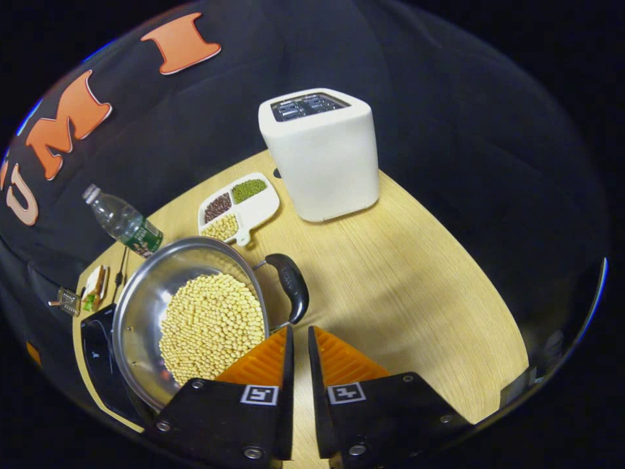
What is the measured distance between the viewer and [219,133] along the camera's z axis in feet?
1.461

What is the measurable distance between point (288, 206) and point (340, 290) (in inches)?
6.94

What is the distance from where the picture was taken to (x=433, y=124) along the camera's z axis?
1.521ft

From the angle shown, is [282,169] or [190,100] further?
[190,100]

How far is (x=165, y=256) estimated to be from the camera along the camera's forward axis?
0.237 meters

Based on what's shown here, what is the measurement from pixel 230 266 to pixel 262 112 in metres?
0.232

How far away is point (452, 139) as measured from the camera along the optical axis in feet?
1.512

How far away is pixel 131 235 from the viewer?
217 millimetres

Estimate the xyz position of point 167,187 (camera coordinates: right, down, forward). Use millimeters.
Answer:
(-419, -161, 484)

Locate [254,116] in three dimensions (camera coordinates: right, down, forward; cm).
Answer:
(-14.5, -35.2, 44.8)

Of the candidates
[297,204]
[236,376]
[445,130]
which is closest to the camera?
[236,376]

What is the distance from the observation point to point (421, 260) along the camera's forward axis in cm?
21.7

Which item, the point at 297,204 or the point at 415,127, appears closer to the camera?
the point at 297,204

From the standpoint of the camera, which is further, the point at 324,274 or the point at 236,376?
the point at 324,274

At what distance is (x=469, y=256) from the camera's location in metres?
0.201

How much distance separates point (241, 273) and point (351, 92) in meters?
0.589

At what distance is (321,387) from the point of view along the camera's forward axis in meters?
0.066

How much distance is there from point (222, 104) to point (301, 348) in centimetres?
58.1

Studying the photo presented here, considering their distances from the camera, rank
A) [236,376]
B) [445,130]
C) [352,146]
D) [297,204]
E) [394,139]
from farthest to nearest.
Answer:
[394,139], [445,130], [297,204], [352,146], [236,376]

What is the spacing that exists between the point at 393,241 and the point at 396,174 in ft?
1.869

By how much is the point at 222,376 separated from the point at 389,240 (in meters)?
0.233

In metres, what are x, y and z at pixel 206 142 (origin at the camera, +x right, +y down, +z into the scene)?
(-0.275, -0.281, 0.451)

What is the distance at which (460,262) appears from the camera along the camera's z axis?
0.201 meters
